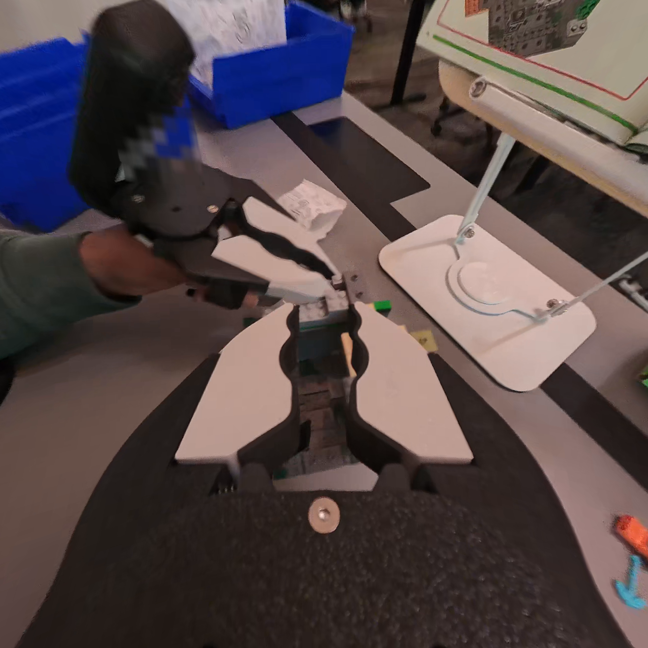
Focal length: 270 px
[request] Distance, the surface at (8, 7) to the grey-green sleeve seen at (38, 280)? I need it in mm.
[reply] 939 millimeters
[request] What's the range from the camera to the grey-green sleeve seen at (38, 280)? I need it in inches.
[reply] 7.9 inches
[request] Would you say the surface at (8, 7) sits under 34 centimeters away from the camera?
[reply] nope
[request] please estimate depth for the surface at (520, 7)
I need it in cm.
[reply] 19.1 centimeters
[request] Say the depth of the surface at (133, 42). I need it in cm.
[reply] 10.4 centimeters
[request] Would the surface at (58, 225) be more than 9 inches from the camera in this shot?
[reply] yep
